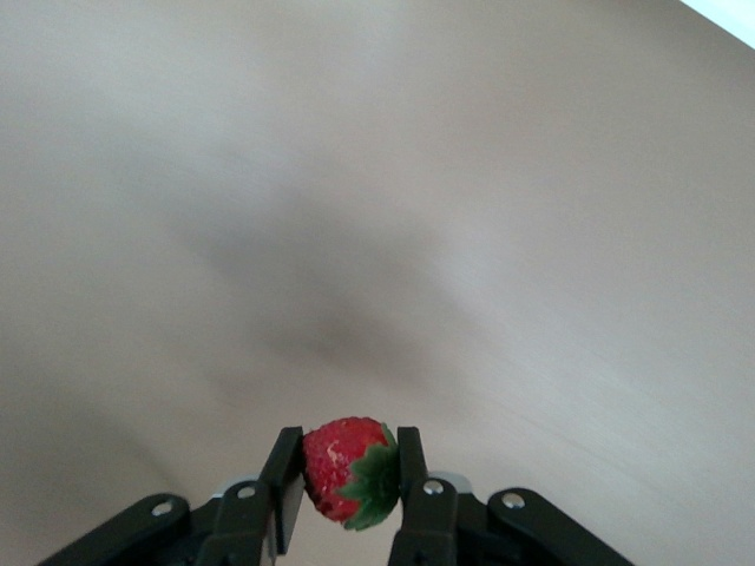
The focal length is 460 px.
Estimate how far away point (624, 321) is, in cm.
23.6
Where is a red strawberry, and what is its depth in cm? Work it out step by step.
Position in the image: (349, 453)
Endpoints: (348, 417), (354, 528)
Size in the image = √((354 − 348)² + (528 − 417)²) = 111 px
Real size ≈ 3.2 cm
Depth = focal length × real size ÷ size in the image = 460 × 3.2 ÷ 111 = 13.3 cm
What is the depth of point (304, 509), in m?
0.251
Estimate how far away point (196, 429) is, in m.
0.256
